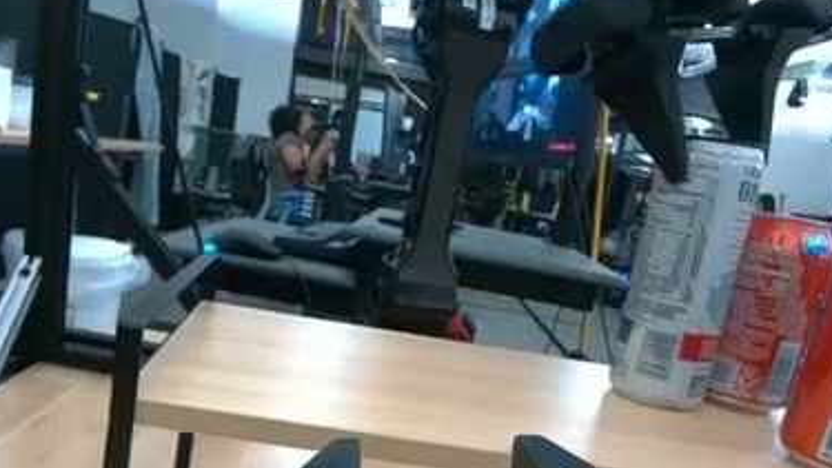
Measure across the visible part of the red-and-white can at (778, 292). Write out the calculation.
True size ≈ 11.2 cm
Edge pixels: (745, 409), (800, 217)
Apparent size = √((800 − 745)² + (409 − 217)²) = 200 px
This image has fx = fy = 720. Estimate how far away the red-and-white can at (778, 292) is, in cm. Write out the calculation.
Distance from the camera = focal length × true size ÷ apparent size = 720 × 11.2 ÷ 200 = 40.3 cm
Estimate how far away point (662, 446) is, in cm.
36.2
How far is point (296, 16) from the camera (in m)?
4.139
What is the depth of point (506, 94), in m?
1.224
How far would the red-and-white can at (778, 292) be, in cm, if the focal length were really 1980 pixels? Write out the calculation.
Distance from the camera = focal length × true size ÷ apparent size = 1980 × 11.2 ÷ 200 = 110.9 cm
